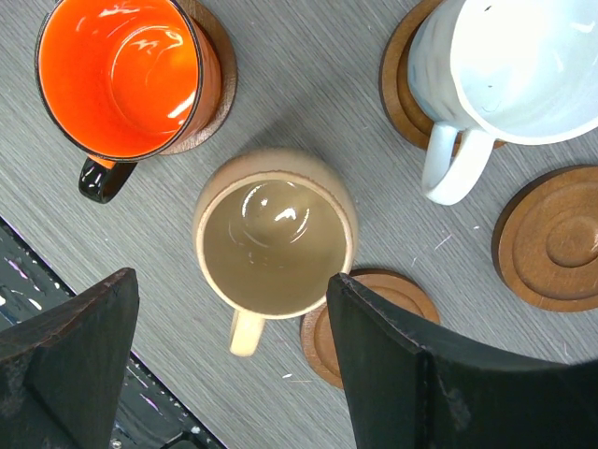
Prompt: how far left-right is the tan mug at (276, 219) relative to the hand
Response: Right: 30 mm.

Prompt: Is the orange cup found on the right side of the jaws from the camera's view?
Response: No.

Prompt: What is the projected distance from the fingertips to the tan mug along the approach direction?
Response: About 117 mm.

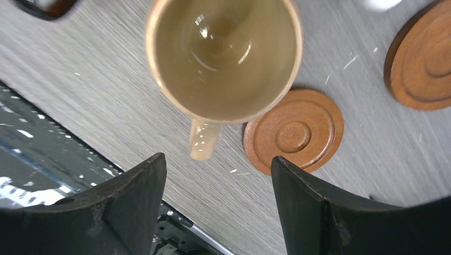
Prompt: how far left-right is the bare rimmed orange-brown wooden coaster at (296, 133) relative to the hand
Response: Right: 85 mm.

Prompt: What is the projected distance from the fingertips to the tan mug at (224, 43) along the approach direction?
Response: About 110 mm.

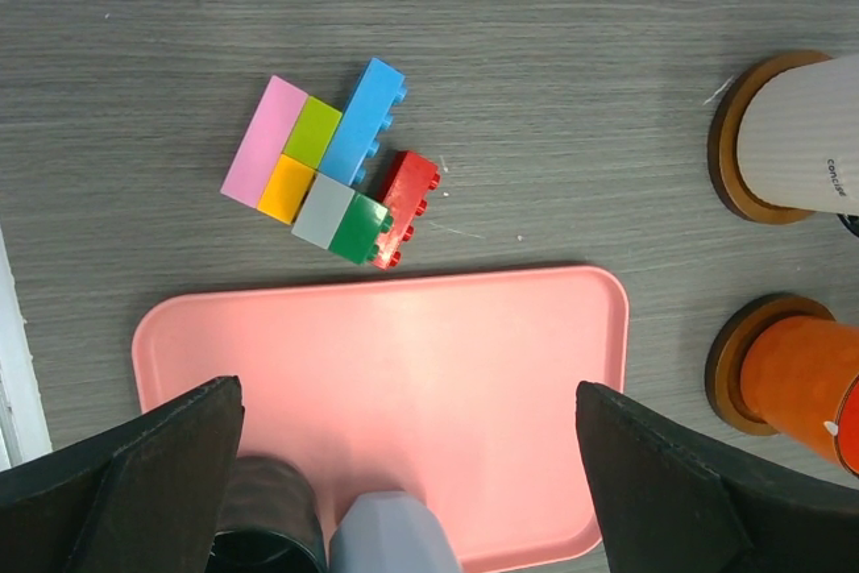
Prompt: how far left-right is the orange-brown coaster at (771, 308) relative to the hand
Response: Right: 256 mm.

Prompt: What is the projected distance from the fingertips to the orange-brown coaster at (771, 308) along the approach direction?
Response: About 182 mm.

